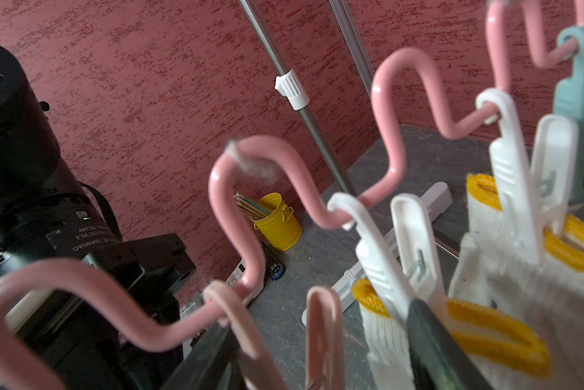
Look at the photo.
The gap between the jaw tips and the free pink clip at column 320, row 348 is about 10mm.
